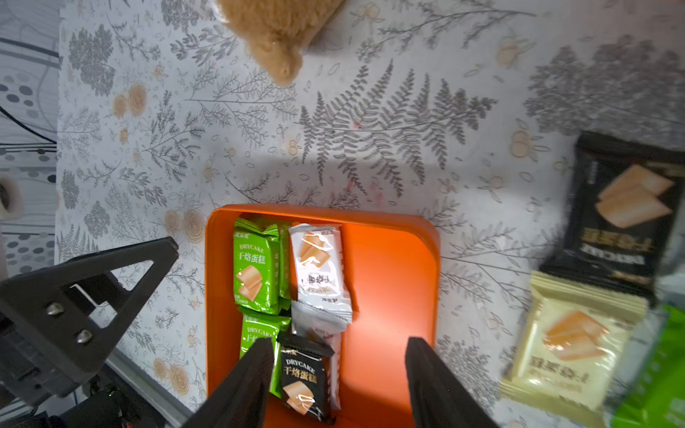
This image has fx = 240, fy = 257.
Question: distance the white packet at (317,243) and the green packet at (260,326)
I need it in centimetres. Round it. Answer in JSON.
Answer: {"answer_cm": 9}

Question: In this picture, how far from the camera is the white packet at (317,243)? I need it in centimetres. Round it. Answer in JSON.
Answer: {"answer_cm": 20}

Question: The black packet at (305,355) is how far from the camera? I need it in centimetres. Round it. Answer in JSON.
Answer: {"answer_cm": 20}

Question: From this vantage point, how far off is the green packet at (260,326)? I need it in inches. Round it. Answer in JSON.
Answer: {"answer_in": 9}

